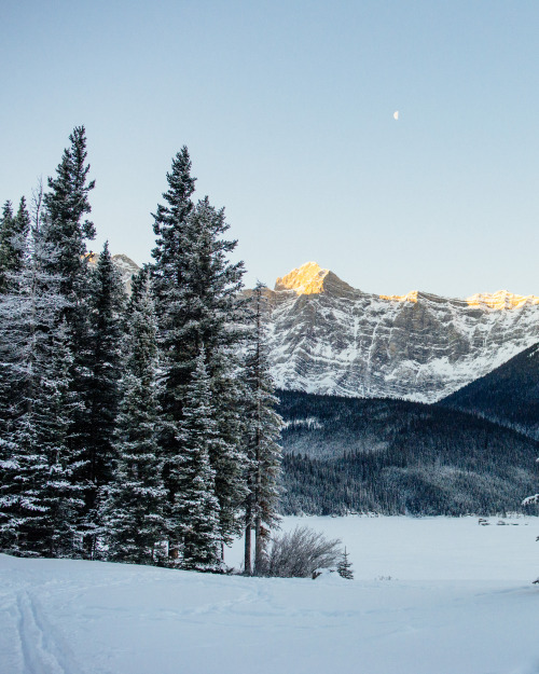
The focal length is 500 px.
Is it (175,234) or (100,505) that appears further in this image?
(175,234)

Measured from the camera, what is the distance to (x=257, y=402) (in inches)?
1098

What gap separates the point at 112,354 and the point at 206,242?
8265 mm

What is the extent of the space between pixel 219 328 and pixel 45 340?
934cm

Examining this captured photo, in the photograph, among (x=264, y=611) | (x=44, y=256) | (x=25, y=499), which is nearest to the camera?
(x=264, y=611)

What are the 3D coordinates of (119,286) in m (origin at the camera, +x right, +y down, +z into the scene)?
(-8.44, -2.84, 27.98)

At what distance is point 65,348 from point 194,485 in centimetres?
871

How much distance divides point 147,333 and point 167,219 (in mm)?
7473

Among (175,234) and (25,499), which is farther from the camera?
(175,234)

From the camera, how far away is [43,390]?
22344mm

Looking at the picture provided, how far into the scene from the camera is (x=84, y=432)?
24.9 m

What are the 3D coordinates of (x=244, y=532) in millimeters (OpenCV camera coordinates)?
(-1388, 10688, 27328)

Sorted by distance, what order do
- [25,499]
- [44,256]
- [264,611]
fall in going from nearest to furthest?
1. [264,611]
2. [25,499]
3. [44,256]

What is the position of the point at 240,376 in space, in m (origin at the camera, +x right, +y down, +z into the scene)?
(-1.62, 2.27, 28.34)

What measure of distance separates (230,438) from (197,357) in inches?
168

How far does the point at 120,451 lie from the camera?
20.0 metres

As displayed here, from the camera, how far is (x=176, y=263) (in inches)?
949

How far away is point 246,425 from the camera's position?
83.3 feet

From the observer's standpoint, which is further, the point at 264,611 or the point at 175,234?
the point at 175,234

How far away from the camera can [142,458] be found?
19766 mm

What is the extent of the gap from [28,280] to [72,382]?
528 cm

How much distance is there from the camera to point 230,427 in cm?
2272

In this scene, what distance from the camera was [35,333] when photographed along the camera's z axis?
2370 centimetres
